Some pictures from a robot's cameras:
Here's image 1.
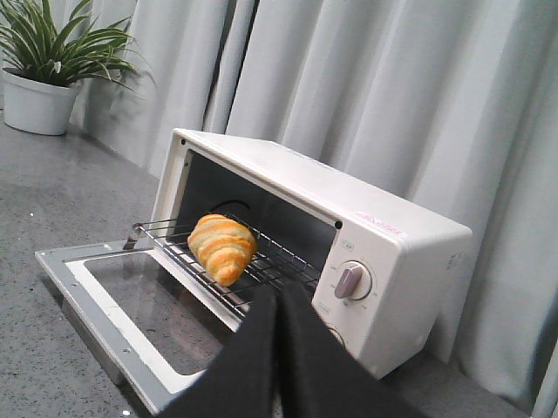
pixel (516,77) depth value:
22.8 inches
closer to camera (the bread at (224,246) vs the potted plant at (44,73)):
the bread
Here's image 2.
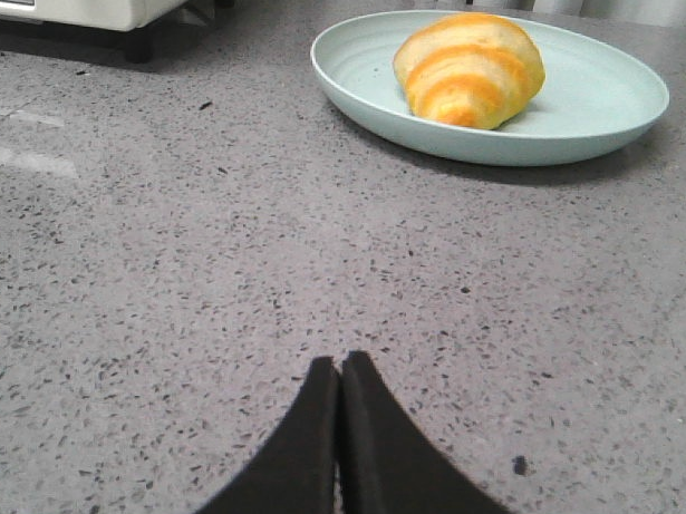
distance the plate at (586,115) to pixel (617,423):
8.6 inches
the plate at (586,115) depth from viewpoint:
12.7 inches
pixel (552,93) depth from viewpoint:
13.7 inches
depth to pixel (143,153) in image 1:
42.8 inches
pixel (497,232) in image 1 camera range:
24.2 inches
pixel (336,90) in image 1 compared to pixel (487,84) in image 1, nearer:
pixel (487,84) in image 1
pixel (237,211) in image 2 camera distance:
9.2 inches
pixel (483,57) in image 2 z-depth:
11.1 inches
